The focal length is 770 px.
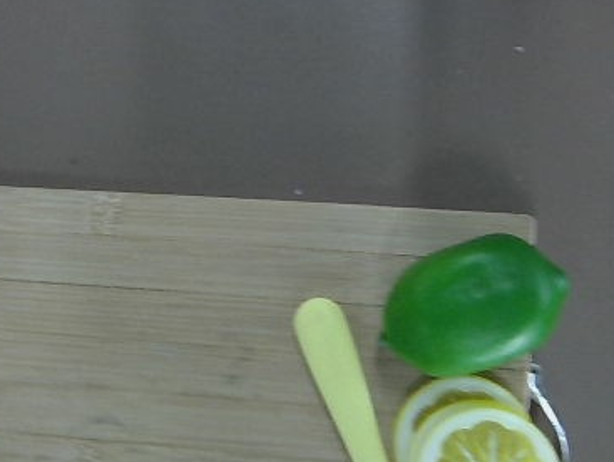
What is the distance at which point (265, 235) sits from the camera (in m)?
0.34

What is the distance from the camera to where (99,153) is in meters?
0.36

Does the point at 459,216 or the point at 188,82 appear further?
the point at 188,82

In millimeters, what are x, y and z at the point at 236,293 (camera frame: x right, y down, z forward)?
(-31, 27, 337)

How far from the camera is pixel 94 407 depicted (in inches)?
13.51

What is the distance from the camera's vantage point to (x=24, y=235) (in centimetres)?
34.6

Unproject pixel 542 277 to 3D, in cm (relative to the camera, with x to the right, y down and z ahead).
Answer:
(8.7, 1.7, 28.7)

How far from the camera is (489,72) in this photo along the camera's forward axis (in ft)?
1.12

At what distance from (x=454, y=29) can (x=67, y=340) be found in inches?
8.69

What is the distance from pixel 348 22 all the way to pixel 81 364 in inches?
7.63

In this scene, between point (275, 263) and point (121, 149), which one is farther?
point (121, 149)

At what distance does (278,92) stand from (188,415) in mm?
149

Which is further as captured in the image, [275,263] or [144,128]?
[144,128]

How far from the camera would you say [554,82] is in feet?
1.11

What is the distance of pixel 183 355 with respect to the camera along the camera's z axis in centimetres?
33.9

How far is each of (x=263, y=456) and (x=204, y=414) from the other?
0.03 meters

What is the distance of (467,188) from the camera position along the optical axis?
1.124 feet

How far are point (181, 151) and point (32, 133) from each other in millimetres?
72

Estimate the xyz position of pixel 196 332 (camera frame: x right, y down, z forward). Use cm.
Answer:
(-4.8, 4.4, 33.8)

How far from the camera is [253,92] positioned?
352 mm

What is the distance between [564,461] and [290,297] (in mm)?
139
